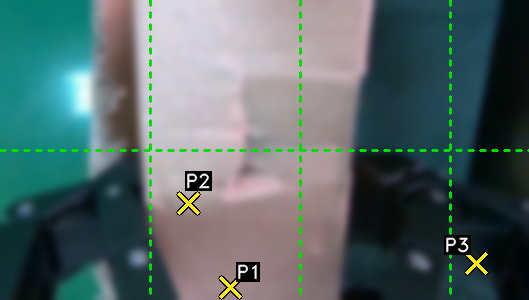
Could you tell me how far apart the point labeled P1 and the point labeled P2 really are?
3cm
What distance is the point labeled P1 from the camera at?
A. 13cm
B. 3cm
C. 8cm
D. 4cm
A.
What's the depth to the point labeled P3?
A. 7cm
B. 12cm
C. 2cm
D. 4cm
B.
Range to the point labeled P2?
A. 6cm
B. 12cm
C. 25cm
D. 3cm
B.
